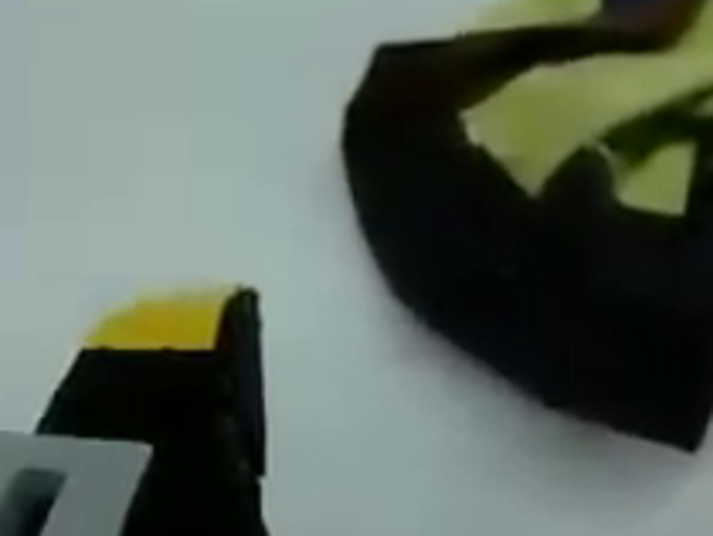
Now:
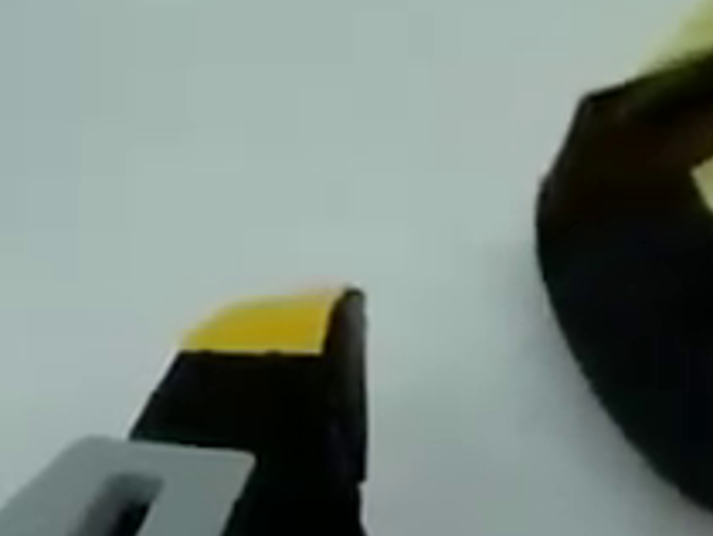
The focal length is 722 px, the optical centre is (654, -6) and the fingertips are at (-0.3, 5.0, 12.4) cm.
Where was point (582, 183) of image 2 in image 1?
[374, 106]
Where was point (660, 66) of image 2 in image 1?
[445, 37]
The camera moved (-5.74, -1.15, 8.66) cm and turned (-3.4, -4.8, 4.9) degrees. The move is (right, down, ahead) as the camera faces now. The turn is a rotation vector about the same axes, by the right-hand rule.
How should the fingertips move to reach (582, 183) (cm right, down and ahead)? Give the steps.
Same point in image 1: (374, 106)
Lens distortion: too large to triangulate
Depth by eye ≈ 15.5 cm
Right of the camera ≈ -1.6 cm
Down from the camera ≈ 4.2 cm
Offset = (right, down, depth) − fingertips = (-1.6, 4.2, 15.5) − (-0.3, 5.0, 12.4) = (-1.3, -0.8, 3.1) cm
Between the fingers? no
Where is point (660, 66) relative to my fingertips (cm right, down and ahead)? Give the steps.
Same point in image 1: (445, 37)
Lens distortion: small
With the camera's turn undone = (445, 37) rotated by (3.4, 4.8, -4.9) degrees = (512, 8)
Disparity in x = 512 − 660 = -148 px
Pixels from centre = 512 − 654 = -142 px
Depth = (focal length × move right − pixels from centre × move ahead) ÷ disparity = (722 × (-5.74) − (-142) × 8.66) ÷ (-148) = (-4144.28 − (-1229.72)) ÷ (-148) = -2914.56 ÷ (-148) = 19.7 cm
Right of the camera = (x − centre x) × depth ÷ focal length = (660 − 654) × 19.7 ÷ 722 = 0.2 cm
Down from the camera = (y − centre y) × depth ÷ focal length = (66 − (-6)) × 19.7 ÷ 722 = 2.0 cm
Offset = (right, down, depth) − fingertips = (0.2, 2.0, 19.7) − (-0.3, 5.0, 12.4) = (0.5, -3.0, 7.3) cm
Between the fingers? no
